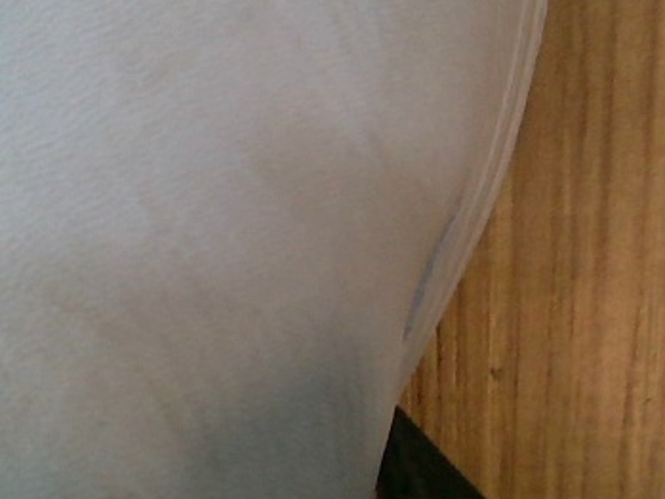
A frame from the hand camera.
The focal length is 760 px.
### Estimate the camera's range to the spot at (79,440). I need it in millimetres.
It's about 59 mm away.

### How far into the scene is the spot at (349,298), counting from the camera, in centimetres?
It's about 7.6 cm away.

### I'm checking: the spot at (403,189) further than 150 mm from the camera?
No

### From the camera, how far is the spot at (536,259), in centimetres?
Its depth is about 12.0 cm.

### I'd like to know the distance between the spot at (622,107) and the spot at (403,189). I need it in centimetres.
Straight line: 4.9 cm.

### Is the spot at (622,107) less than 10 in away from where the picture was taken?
Yes

